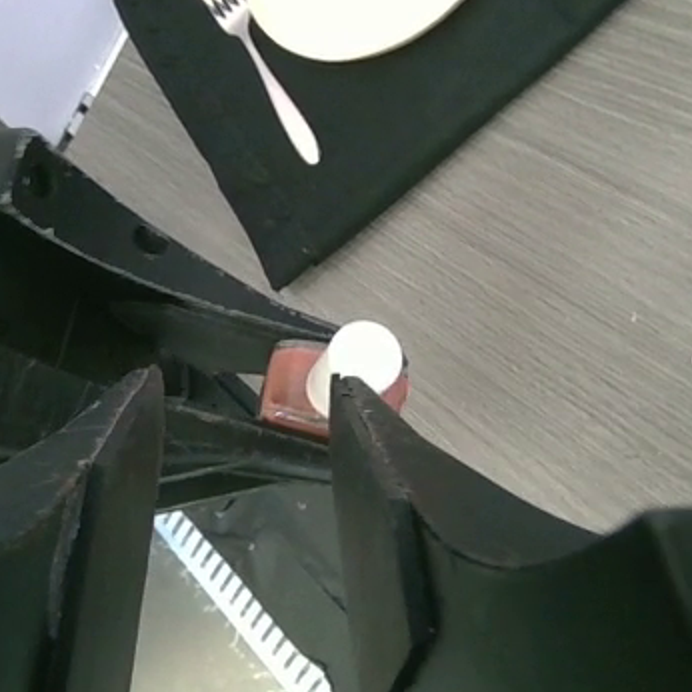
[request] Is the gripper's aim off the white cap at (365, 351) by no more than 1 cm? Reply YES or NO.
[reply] NO
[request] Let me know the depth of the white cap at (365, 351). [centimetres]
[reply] 16.1 cm
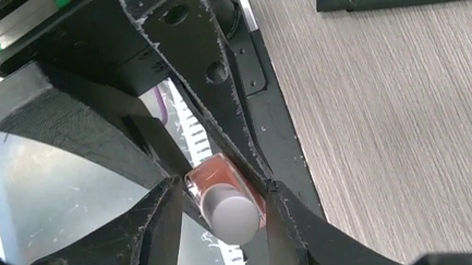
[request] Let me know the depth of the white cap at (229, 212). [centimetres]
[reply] 13.3 cm
